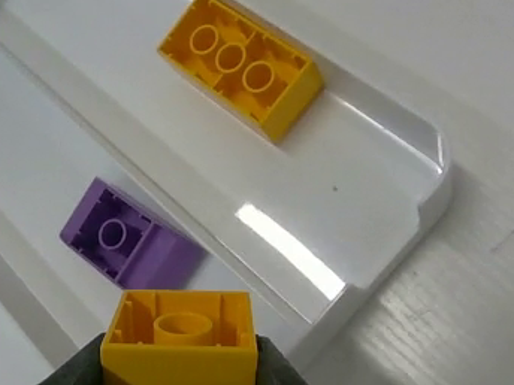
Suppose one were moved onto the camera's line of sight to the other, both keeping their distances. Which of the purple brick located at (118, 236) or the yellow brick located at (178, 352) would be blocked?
the purple brick
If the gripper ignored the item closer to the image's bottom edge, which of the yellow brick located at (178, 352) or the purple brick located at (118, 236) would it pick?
the purple brick
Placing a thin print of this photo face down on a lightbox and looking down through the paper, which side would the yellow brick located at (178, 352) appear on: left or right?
right
